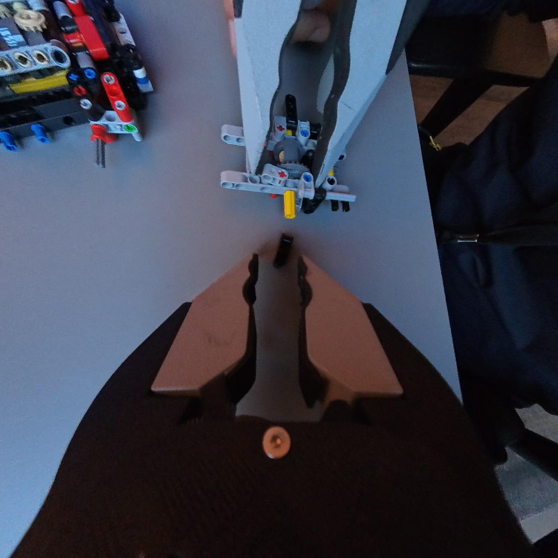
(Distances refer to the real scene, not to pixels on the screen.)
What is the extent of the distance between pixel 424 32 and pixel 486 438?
0.478 meters

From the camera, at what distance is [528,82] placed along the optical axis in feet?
0.993

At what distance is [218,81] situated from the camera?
0.554 feet

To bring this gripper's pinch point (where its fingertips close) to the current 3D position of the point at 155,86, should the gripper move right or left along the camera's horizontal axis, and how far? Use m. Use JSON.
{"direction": "left", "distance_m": 0.083}

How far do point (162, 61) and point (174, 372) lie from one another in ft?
0.676

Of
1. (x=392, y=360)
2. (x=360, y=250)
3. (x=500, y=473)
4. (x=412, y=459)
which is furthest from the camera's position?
(x=500, y=473)

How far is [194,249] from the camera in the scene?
0.490 feet

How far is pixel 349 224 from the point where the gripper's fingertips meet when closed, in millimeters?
66

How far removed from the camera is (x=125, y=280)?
0.138 metres

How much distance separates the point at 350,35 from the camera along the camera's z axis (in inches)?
4.35

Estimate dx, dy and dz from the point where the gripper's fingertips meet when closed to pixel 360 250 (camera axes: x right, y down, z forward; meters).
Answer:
(0.062, -0.006, 0.025)

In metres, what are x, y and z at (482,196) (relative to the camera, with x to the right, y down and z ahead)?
(0.196, -0.080, 0.226)

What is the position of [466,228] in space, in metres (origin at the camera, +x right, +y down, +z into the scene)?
(0.187, -0.050, 0.233)

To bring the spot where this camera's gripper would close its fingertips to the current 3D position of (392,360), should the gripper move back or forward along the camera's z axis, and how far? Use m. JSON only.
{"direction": "back", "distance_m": 0.080}

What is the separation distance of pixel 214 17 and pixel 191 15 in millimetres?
17

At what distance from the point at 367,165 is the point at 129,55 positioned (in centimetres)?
16.8

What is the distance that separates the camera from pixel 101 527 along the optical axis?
0.039 metres

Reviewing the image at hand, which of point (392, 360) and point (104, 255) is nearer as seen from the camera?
point (392, 360)

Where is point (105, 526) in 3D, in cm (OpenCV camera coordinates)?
(-2.9, 4.1, 3.9)

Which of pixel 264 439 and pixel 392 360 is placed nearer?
pixel 264 439

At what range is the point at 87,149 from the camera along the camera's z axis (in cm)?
14.3

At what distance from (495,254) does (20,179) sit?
351 millimetres

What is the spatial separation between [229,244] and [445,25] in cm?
37.0

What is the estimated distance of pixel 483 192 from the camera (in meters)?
0.225

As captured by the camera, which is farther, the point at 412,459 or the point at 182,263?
the point at 182,263

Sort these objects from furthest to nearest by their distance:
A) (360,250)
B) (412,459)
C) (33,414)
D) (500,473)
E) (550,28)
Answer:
(550,28) → (500,473) → (360,250) → (33,414) → (412,459)

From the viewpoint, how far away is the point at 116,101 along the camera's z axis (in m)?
0.124
